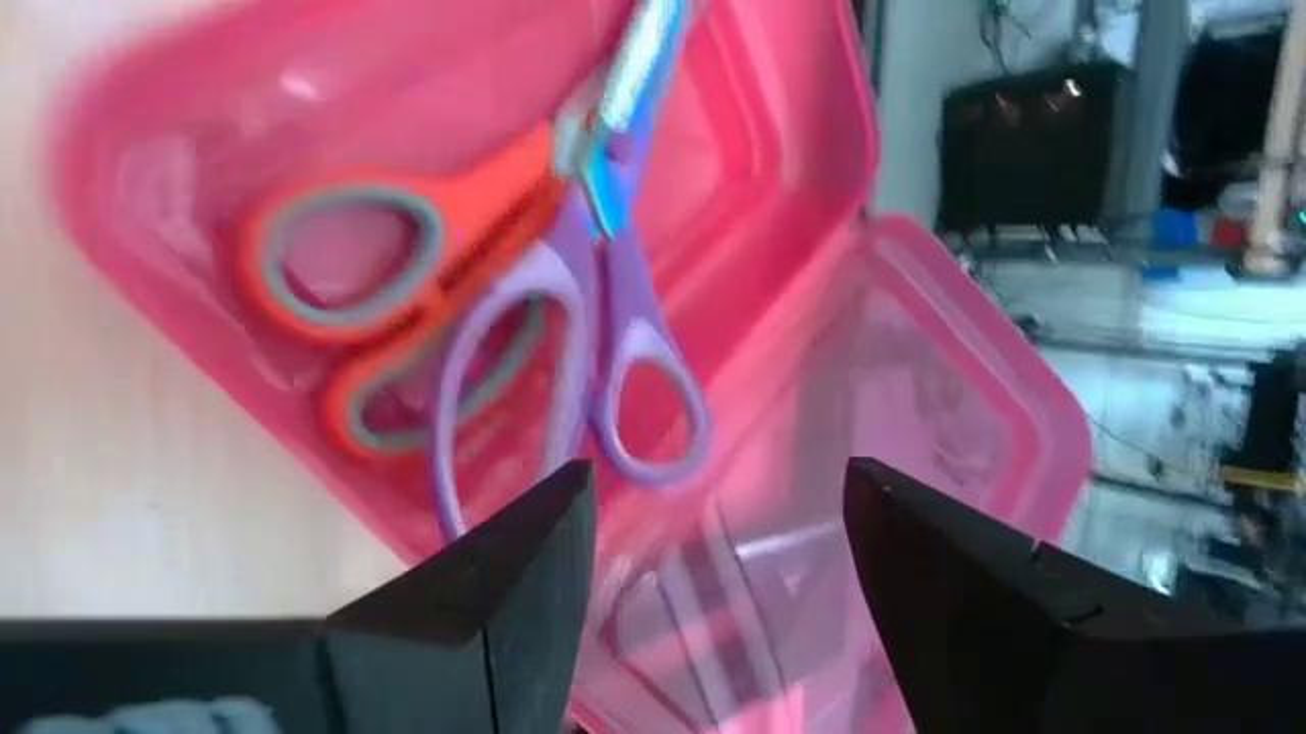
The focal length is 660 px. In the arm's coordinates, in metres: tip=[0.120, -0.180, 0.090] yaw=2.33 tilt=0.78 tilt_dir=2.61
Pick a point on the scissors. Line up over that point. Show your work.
Scissors: pixel (556, 274)
Where the gripper would land: (455, 396)
Gap right in the picture ≈ 0.025 m
Gap up in the picture ≈ 0.032 m
Picture right, in the arm's axes = (cos(yaw), sin(yaw)) = (cos(2.33), sin(2.33)) = (-0.688, 0.725)
Picture up, in the arm's axes = (-sin(yaw), cos(yaw)) = (-0.725, -0.688)
Move = gap right × picture right + gap up × picture up = 0.025 × (-0.688, 0.725) + 0.032 × (-0.725, -0.688) = (-0.040, -0.004) m
New position = tip + move = (0.120, -0.180) + (-0.040, -0.004) = (0.080, -0.184) m
Length of the move = √((-0.040)² + (-0.004)²) = 0.040 m
Lined up already (within 0.02 m)? 0.040 ≥ 0.02, so no
